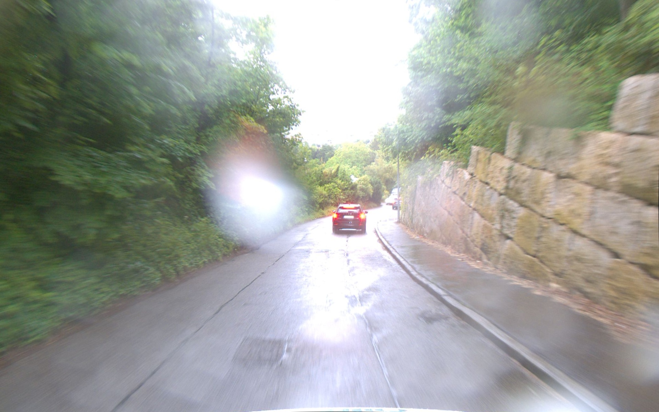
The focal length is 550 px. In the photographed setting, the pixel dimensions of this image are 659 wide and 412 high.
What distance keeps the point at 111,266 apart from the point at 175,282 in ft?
8.33

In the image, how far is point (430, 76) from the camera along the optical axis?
73.7ft

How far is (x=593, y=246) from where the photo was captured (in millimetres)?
7647

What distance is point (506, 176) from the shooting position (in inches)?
458

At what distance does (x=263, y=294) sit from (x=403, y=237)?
547 inches

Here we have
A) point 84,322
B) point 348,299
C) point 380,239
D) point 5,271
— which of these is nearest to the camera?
point 5,271

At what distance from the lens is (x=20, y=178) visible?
847cm

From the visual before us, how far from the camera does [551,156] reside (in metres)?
9.43

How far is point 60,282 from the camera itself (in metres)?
6.90

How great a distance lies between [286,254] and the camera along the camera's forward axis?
17.0 m

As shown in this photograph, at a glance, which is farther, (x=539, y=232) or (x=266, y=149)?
(x=266, y=149)

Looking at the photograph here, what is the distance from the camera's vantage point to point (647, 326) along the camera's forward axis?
5.88 meters

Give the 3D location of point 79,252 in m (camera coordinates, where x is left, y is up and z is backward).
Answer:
(3.71, -0.69, -8.05)

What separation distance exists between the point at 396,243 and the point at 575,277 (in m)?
10.5

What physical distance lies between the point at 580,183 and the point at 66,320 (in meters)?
7.21

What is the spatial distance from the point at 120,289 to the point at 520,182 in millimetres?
7276

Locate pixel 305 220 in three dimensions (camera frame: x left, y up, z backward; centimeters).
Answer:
(222, -131, -4269)

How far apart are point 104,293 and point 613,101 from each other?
784 centimetres

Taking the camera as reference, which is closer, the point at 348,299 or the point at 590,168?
the point at 590,168

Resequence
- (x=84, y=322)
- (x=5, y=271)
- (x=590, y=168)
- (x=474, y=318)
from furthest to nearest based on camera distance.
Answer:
(x=590, y=168)
(x=474, y=318)
(x=84, y=322)
(x=5, y=271)

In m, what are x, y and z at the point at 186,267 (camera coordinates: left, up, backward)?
(3.08, -1.29, -11.52)

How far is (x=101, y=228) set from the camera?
765 centimetres
